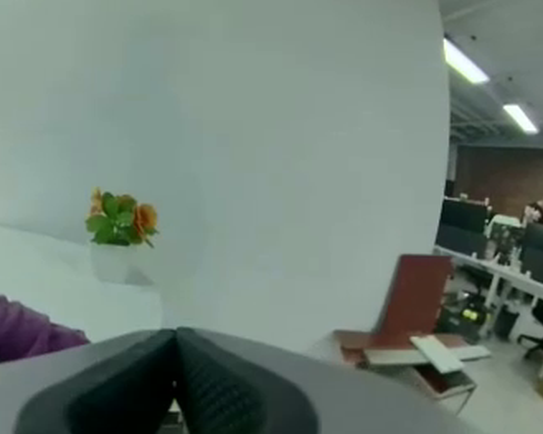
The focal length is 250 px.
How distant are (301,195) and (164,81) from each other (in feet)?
1.64

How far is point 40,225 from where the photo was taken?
44.9 centimetres

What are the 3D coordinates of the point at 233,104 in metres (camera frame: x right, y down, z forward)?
(-0.087, -0.298, 0.630)

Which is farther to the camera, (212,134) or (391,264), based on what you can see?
(391,264)

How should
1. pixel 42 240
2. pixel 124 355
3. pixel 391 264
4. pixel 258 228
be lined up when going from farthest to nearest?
pixel 391 264, pixel 258 228, pixel 42 240, pixel 124 355

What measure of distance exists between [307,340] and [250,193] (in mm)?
576

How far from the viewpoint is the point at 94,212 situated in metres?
0.30

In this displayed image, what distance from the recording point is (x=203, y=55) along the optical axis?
1.870ft

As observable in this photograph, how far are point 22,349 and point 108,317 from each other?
0.552ft

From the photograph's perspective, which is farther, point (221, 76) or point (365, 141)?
point (365, 141)

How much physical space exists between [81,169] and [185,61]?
0.39m

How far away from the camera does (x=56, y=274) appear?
0.982 ft

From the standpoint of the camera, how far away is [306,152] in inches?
29.68

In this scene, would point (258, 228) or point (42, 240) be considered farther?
point (258, 228)

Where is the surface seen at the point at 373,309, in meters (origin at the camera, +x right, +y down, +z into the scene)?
(0.422, 0.362, 1.021)

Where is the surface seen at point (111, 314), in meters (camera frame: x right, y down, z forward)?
(-0.195, 0.131, 0.264)

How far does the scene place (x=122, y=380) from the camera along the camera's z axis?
0.06 meters

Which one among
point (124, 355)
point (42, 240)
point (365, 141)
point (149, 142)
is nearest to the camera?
point (124, 355)

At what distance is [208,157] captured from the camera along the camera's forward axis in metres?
0.62

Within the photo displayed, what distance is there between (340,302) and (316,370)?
0.92 metres

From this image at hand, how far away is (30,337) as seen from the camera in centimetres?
10.4

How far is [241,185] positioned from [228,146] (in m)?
0.11

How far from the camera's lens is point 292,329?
0.85m
